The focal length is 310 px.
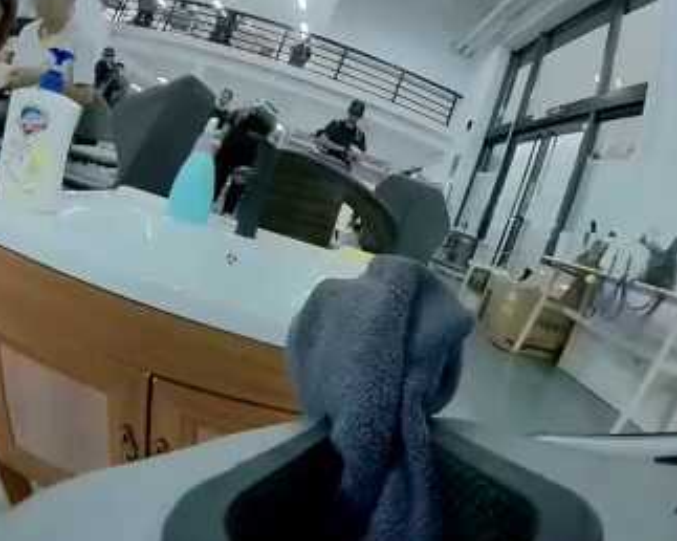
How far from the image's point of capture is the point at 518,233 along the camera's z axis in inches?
142.55

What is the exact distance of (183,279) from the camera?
308 millimetres

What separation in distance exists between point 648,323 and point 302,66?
608.1cm

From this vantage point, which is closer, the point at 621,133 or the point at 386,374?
the point at 386,374

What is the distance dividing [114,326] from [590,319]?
2385 mm

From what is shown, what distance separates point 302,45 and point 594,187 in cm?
522.5

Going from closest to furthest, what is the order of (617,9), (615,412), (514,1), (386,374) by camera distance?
(386,374), (615,412), (617,9), (514,1)

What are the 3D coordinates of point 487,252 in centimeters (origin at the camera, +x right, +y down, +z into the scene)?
(207.2, -24.6, 412.0)

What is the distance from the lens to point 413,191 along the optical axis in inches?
56.62

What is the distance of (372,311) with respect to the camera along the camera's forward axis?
0.340ft

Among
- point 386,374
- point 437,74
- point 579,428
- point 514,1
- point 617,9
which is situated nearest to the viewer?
point 386,374

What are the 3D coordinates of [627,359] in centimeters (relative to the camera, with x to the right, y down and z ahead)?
(182.3, 59.2, 150.9)

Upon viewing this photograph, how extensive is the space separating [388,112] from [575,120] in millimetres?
3385

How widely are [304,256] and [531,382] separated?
5.724 ft

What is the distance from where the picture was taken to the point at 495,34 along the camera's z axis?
4.37 meters

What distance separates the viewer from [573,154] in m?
2.93

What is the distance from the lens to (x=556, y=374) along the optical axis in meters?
1.88

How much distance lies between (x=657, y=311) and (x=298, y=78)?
5.93 metres

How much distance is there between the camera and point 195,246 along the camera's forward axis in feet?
1.44

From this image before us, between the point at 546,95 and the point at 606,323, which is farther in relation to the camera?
the point at 546,95

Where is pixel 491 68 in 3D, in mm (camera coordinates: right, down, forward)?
(2644, -3617, 4626)

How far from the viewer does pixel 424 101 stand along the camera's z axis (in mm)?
5427

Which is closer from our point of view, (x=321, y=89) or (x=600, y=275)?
(x=600, y=275)
